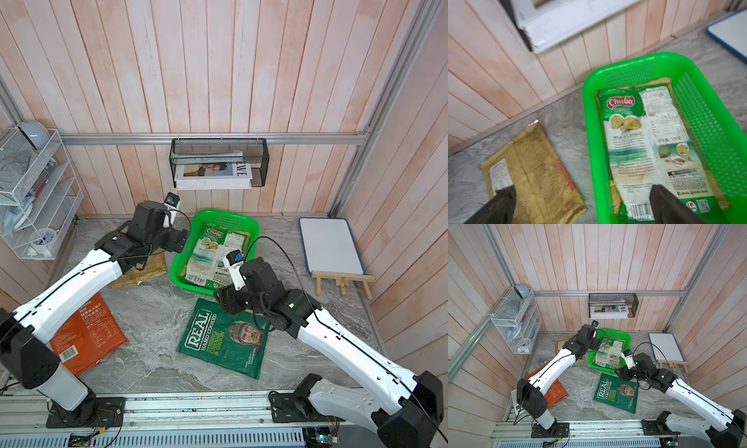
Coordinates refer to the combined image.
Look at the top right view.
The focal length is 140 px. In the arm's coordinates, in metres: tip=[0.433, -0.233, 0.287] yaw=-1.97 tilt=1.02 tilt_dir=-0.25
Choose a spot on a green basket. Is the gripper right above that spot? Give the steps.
Green basket: at (636, 61)
Going straight down, the gripper lands at: (608, 196)
Offset right in the image ≈ 0.097 m
Offset up in the image ≈ 0.277 m
Image right, in the arm's axes = (cos(yaw), sin(yaw)) = (cos(-1.97), sin(-1.97)) = (-0.389, -0.921)
Image up, in the arm's axes = (-sin(yaw), cos(yaw)) = (0.921, -0.389)
Move = offset right × image right + offset up × image up = 0.097 × (-0.389, -0.921) + 0.277 × (0.921, -0.389) = (0.217, -0.197) m
Goal = tip + move = (0.433, -0.233) + (0.217, -0.197) = (0.650, -0.430) m
Length of the move = √(0.217² + (-0.197)²) = 0.293 m
Lined up (within 0.02 m)? 0.293 ≥ 0.02, so no
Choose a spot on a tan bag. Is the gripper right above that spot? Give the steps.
Tan bag: at (667, 81)
Going straight down, the gripper lands at: (608, 196)
Offset right in the image ≈ 0.174 m
Offset up in the image ≈ 0.244 m
Image right, in the arm's axes = (cos(yaw), sin(yaw)) = (cos(-1.97), sin(-1.97)) = (-0.389, -0.921)
Image up, in the arm's axes = (-sin(yaw), cos(yaw)) = (0.921, -0.389)
Move = offset right × image right + offset up × image up = 0.174 × (-0.389, -0.921) + 0.244 × (0.921, -0.389) = (0.157, -0.255) m
Goal = tip + move = (0.433, -0.233) + (0.157, -0.255) = (0.590, -0.488) m
Length of the move = √(0.157² + (-0.255)²) = 0.299 m
Lined up (within 0.02 m)? 0.299 ≥ 0.02, so no
